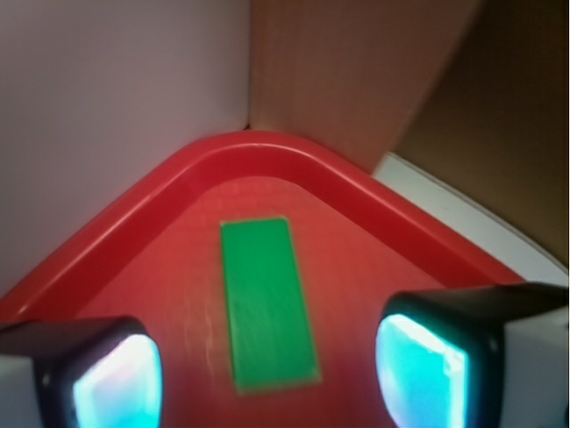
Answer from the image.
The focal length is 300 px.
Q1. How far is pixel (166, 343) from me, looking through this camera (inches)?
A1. 5.2 in

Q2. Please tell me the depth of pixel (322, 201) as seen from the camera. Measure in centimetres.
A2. 17.9 cm

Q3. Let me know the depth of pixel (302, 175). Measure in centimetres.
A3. 18.0 cm

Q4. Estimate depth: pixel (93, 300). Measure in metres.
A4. 0.141 m

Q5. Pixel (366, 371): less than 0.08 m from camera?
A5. no

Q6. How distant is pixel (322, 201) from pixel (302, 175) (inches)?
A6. 0.8 in

